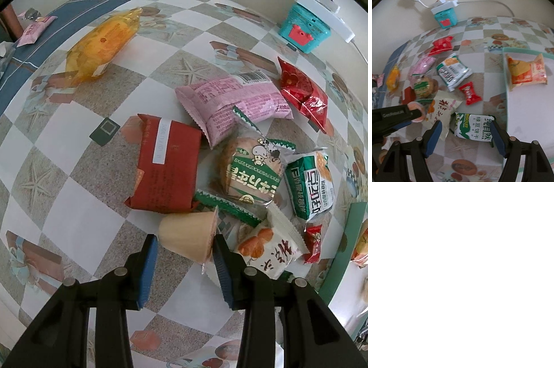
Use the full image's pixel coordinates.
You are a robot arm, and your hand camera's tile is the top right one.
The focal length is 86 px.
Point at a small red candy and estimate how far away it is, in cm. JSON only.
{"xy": [469, 93], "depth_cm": 15.3}
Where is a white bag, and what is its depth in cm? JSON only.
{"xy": [442, 110], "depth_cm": 15.3}
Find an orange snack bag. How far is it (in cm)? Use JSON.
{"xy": [526, 71], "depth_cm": 11.1}
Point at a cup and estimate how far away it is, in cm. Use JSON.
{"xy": [422, 111], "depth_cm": 16.4}
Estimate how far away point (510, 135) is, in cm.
12.4
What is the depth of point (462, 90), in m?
0.163
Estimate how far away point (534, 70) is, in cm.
10.5
